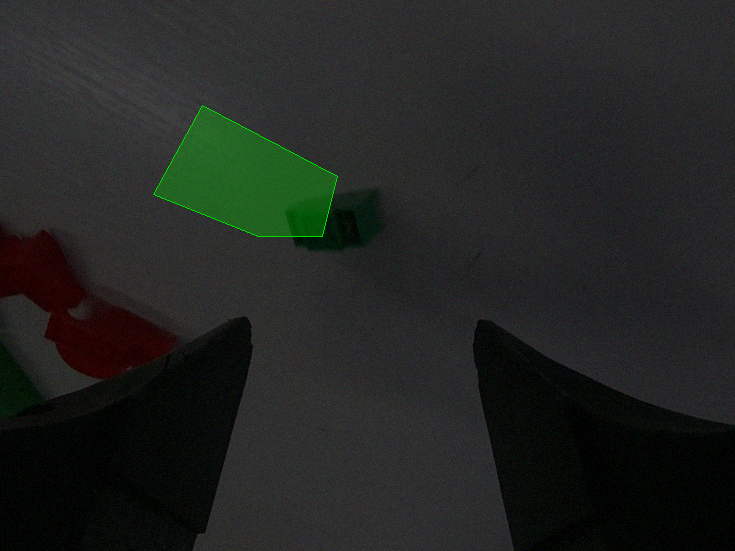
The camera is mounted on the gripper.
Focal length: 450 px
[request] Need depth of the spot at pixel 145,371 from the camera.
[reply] 9.8 centimetres
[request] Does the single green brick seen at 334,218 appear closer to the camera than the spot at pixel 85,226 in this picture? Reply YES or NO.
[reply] YES
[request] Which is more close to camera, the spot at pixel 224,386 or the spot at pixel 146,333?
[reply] The spot at pixel 224,386
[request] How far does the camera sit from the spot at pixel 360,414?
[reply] 23.3 centimetres
